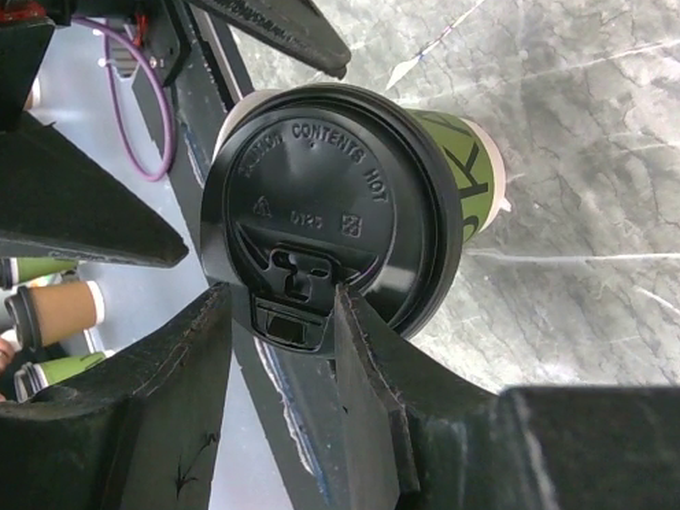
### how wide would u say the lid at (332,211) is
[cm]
8.4cm

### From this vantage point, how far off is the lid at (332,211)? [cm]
16.1cm

